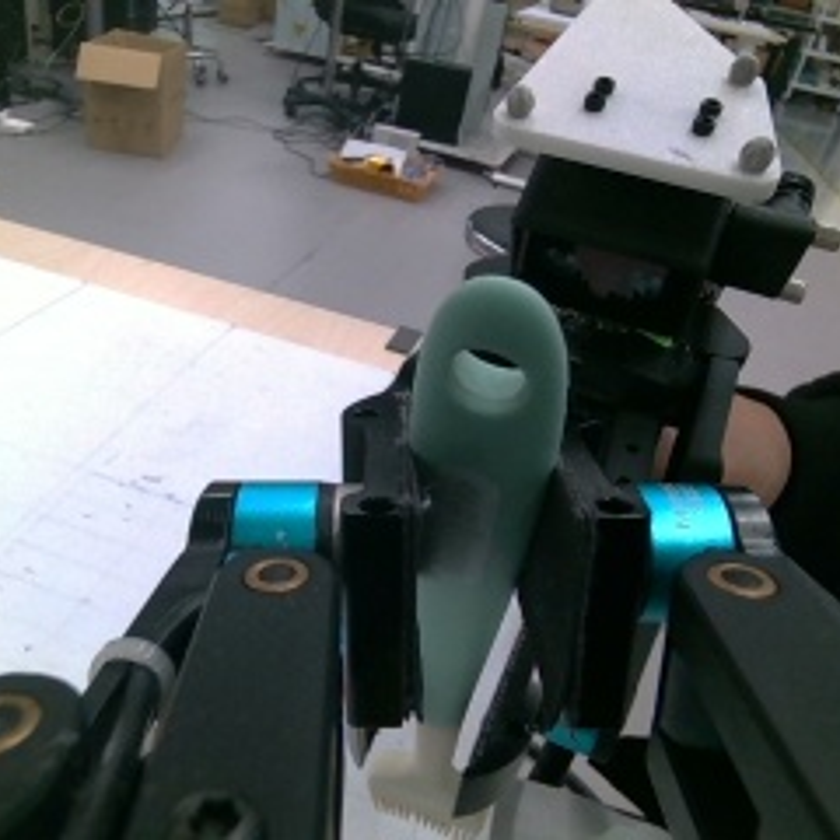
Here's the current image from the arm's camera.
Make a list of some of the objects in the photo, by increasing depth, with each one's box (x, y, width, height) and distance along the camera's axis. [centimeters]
cardboard box: [77, 32, 112, 126], 265.2 cm
cardboard box: [329, 154, 109, 49], 286.3 cm
black computer tower: [396, 60, 76, 84], 329.6 cm

